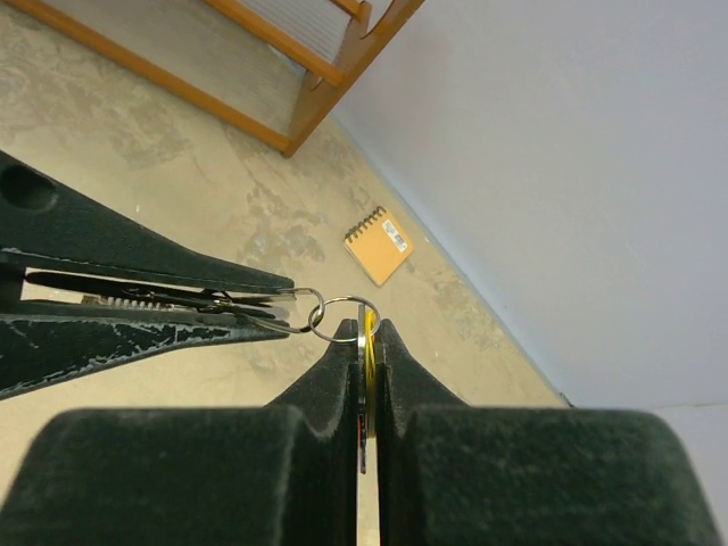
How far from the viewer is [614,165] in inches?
21.61

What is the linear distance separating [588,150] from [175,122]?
1.665 feet

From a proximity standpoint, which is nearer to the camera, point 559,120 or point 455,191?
point 559,120

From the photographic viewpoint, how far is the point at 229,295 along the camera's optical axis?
130mm

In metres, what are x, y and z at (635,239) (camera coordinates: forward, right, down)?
(0.589, 0.351, -0.053)

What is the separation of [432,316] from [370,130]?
0.307 m

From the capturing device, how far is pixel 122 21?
1.730 ft

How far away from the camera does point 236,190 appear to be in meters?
0.548

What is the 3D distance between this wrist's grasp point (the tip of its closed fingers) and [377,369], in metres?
0.050

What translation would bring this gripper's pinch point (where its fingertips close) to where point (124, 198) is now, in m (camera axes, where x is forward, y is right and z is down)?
(0.319, -0.260, -0.101)

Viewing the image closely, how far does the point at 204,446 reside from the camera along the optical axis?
0.033 metres

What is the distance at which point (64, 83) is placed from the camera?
1.538 ft

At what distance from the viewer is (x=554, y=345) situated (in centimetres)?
76.9

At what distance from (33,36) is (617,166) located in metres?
0.675

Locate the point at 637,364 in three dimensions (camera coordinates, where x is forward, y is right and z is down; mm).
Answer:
(703, 423, 136)

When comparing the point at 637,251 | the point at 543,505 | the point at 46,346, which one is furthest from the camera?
the point at 637,251

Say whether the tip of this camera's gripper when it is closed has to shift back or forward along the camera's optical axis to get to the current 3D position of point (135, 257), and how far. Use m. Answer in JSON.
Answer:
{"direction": "back", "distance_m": 0.049}

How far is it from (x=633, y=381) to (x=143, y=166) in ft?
2.561

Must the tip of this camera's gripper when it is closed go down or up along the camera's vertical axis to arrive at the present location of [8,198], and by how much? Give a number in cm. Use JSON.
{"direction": "up", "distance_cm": 3.0}

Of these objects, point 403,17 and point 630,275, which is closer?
point 403,17

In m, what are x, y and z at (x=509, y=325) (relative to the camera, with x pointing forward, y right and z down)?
(0.777, 0.239, 0.082)

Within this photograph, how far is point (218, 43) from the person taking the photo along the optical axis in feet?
1.973

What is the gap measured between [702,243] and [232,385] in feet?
1.920

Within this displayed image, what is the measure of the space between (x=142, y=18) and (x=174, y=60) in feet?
0.202

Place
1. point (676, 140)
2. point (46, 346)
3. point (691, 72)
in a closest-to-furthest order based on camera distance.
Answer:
point (46, 346) < point (691, 72) < point (676, 140)

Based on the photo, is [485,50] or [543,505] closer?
[543,505]

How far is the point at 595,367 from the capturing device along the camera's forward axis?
0.752 m
